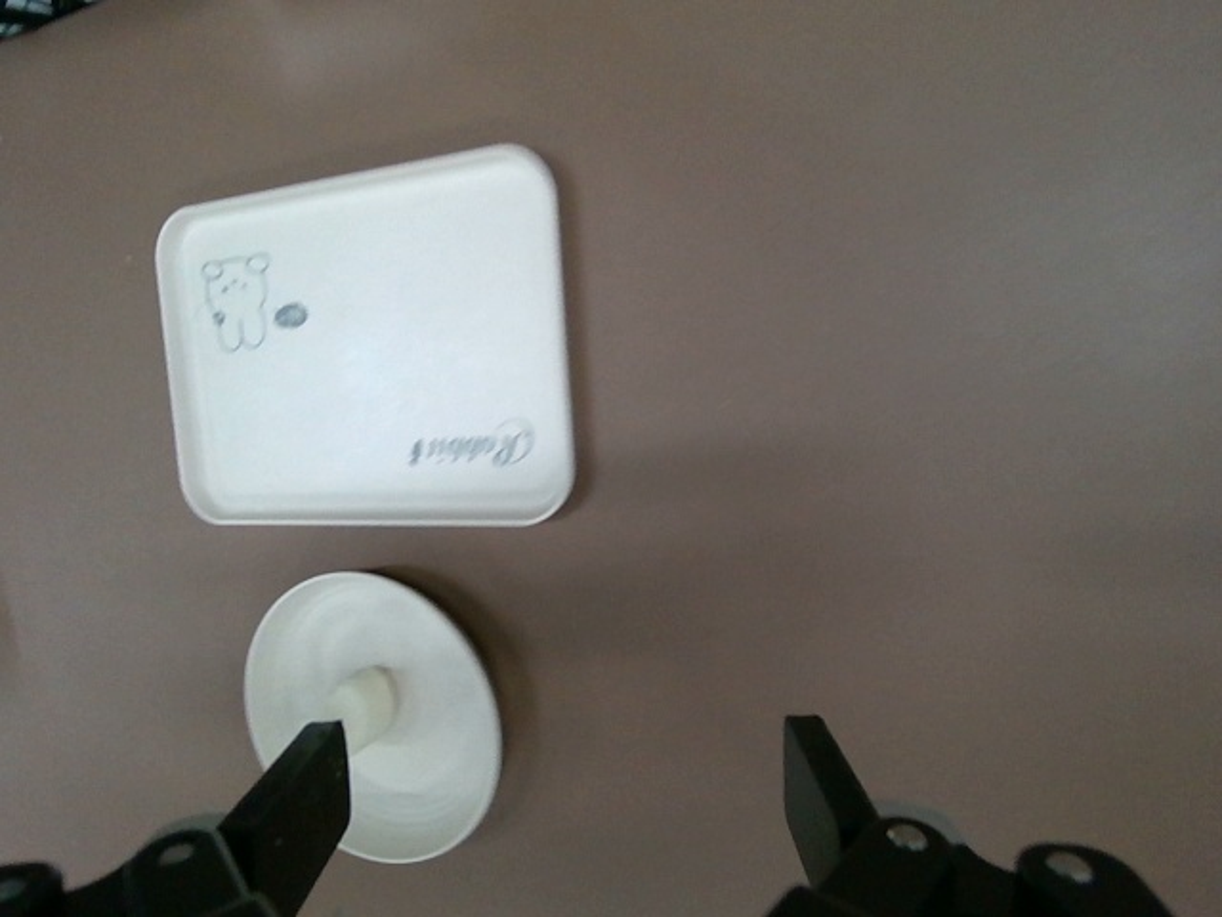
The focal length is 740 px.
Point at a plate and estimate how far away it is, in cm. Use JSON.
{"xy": [442, 755], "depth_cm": 48.1}
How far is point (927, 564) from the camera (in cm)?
37.7
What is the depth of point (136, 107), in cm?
50.8
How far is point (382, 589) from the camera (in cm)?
47.4
